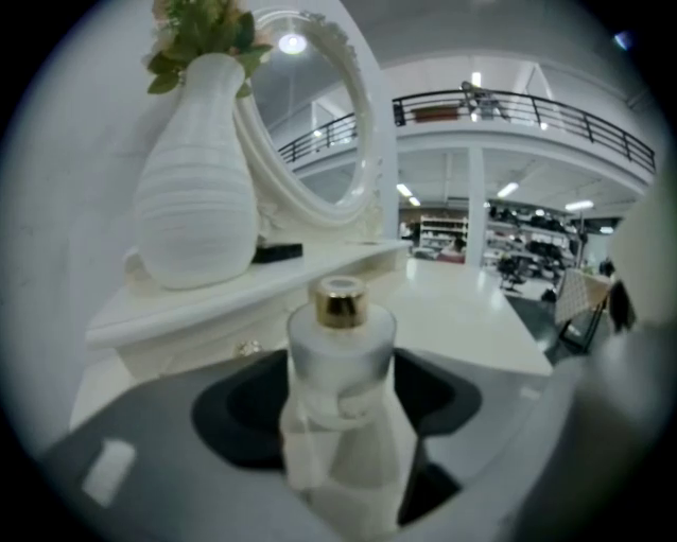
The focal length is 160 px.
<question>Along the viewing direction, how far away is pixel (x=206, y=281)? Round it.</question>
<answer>9 cm</answer>
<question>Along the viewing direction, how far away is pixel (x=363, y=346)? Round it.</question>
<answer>7 cm</answer>
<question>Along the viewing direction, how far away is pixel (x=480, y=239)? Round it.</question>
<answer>193 cm</answer>
